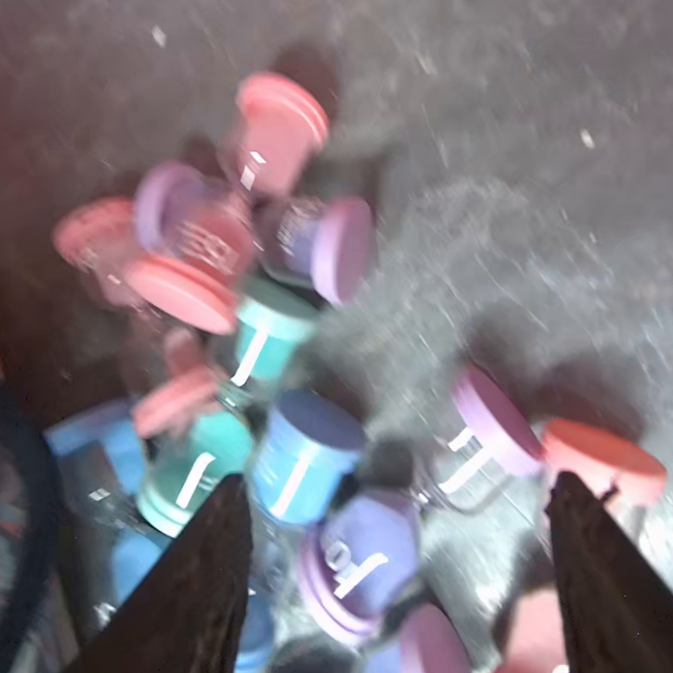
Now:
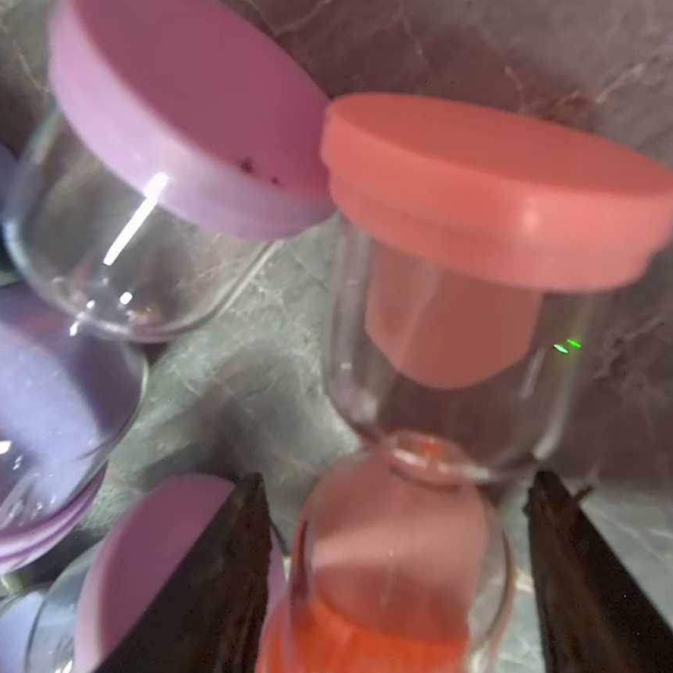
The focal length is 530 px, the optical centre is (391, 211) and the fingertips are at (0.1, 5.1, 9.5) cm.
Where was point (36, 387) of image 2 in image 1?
[397, 533]
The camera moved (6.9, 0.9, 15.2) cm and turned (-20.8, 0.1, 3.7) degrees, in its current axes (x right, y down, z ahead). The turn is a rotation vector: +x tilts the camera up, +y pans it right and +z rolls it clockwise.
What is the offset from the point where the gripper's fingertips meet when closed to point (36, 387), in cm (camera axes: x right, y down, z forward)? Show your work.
Match in image 1: (397, 533)
Lens distortion: small
Corrected for the turn = (397, 533) rotated by (20.8, -0.1, -3.7) degrees = (408, 308)
Parallax in x = 408 - 36 = 372 px
Pixels from centre = 408 - 391 = 17 px
Depth = (focal length * move right - pixels from centre * move ahead) / parallax = (530 * 6.9 - 17 * 15.2) / 372 = (3657 - 258.4) / 372 = 3398.6 / 372 = 9.1 cm
Right of the camera: about -6.1 cm
Down from the camera: about 2.8 cm
From the fingertips = (right, down, depth) - fingertips = (-6.1, 2.8, 9.1) - (0.1, 5.1, 9.5) = (-6.2, -2.3, -0.4) cm
Would the fingertips close on that exact spot? no
